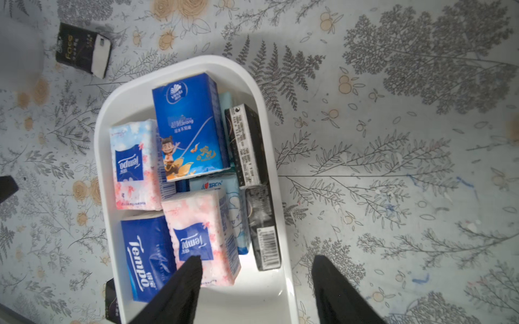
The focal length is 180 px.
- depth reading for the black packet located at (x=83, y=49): 0.222 m
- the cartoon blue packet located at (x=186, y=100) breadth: 0.054 m
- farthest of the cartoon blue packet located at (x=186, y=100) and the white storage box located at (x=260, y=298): the white storage box
